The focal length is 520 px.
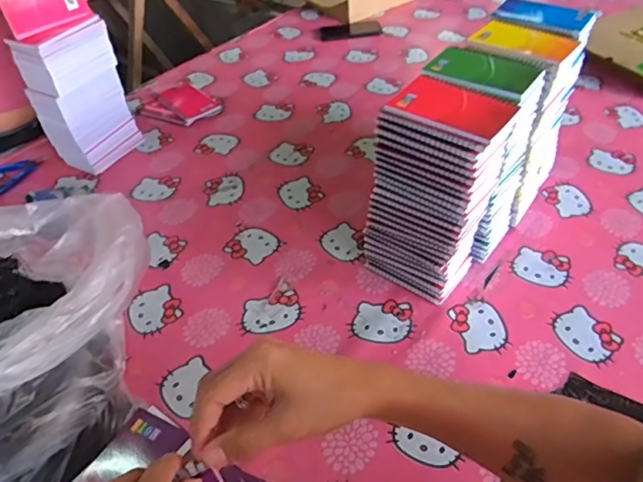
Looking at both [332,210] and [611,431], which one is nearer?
[611,431]

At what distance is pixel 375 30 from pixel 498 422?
1320mm

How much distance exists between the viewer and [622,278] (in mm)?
773

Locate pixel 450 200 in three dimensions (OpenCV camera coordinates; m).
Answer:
(0.155, -0.048, 0.618)

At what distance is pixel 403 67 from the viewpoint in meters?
1.293

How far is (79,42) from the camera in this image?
943 millimetres

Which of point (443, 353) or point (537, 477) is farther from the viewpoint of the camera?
point (443, 353)

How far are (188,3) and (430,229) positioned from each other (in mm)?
2456

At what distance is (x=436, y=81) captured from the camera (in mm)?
629

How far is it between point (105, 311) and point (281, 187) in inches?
17.21

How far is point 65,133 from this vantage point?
1.003 m

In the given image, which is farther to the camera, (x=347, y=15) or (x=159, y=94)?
(x=347, y=15)

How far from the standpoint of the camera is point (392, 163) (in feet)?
2.109

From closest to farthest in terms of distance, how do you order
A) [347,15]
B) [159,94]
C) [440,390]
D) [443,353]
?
[440,390] < [443,353] < [159,94] < [347,15]

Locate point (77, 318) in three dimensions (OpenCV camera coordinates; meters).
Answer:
(-0.259, 0.082, 0.575)

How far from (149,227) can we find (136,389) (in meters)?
0.320

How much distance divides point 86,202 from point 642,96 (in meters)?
1.169

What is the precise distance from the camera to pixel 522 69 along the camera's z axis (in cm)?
65.2

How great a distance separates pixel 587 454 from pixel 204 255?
2.094 ft

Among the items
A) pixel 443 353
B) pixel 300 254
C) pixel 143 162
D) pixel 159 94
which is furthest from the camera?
pixel 159 94

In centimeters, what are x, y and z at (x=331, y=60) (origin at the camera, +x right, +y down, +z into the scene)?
(2.8, -46.8, 134.5)

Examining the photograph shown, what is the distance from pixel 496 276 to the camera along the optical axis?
0.782 m

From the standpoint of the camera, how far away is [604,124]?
1067mm
